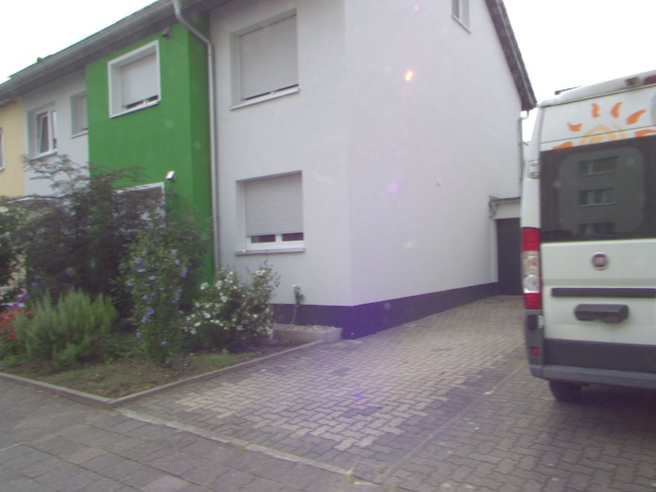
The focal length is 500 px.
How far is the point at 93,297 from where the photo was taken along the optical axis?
8.35 meters

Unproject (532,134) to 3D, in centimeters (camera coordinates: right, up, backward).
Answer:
(156, 82, -368)

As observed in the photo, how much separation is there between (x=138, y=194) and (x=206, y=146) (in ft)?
5.24

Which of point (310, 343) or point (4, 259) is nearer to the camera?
point (310, 343)

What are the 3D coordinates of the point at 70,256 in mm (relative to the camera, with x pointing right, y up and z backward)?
(-4079, -168, -8317)

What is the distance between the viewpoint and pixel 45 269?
841cm

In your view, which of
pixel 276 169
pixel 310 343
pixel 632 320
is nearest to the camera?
pixel 632 320

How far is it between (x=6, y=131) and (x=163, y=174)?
862 centimetres

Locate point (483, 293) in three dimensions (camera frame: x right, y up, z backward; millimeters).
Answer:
(3971, -1159, -12369)

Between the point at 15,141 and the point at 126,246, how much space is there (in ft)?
32.2

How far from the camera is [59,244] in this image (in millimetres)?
8674

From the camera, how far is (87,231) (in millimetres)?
8809

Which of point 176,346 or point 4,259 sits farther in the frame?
point 4,259

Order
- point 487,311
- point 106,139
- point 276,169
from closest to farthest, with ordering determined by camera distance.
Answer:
point 276,169 → point 487,311 → point 106,139

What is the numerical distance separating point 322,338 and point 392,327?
1.70 metres

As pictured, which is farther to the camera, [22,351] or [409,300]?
[409,300]

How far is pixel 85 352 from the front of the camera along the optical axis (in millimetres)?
6833

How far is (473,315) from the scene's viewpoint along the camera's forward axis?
10.1 m

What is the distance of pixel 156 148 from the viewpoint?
10.3m

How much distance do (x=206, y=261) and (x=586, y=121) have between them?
6.11 meters

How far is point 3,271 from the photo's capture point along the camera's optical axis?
911 centimetres

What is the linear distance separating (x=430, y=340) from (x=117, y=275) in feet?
17.8

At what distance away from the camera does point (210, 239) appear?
32.1ft
